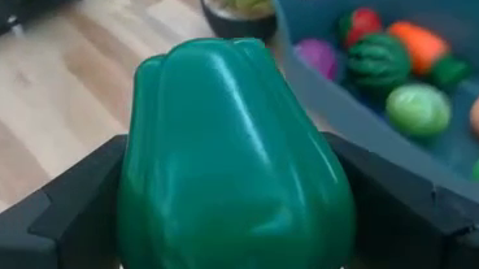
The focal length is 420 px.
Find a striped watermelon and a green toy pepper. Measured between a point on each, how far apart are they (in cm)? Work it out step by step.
Striped watermelon: pixel (379, 65), depth ≈ 39.7 cm
Green toy pepper: pixel (238, 205), depth ≈ 6.8 cm
Offset across the image ≈ 17.9 cm
Depth offset = 39.7 - 6.8 = 32.9 cm
Straight-line distance = √(offset across the image² + depth offset²) = √(17.9² + 32.9²) = 37.5 cm
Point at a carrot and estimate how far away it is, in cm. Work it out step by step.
Position in the image: (425, 46)
Opposite edges: (395, 22), (435, 62)
Apparent span = √((435 - 395)² + (62 - 22)²) = 57 px
True span ≈ 6.0 cm
Depth = focal length × true span / apparent span = 420 × 6.0 / 57 = 44.2 cm
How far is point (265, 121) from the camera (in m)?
0.075
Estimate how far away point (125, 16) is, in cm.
55.7
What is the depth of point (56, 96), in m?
0.476
